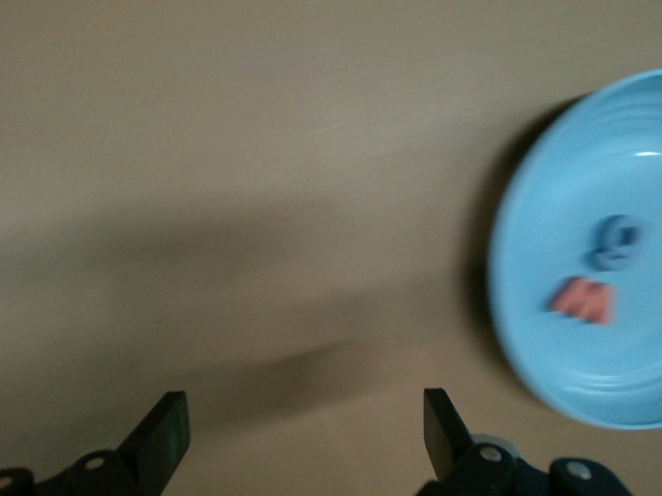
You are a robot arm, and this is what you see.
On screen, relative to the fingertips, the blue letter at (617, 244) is higher.
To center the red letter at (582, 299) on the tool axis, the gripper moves 15.5 centimetres to the right and 2.4 centimetres up.
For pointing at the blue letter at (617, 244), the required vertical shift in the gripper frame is up.
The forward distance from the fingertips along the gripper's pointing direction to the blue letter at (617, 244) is 7.0 centimetres.
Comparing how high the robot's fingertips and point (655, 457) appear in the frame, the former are higher.
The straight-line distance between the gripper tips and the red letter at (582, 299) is 17.0 centimetres.
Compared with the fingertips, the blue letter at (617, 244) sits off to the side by 17.5 centimetres to the right.
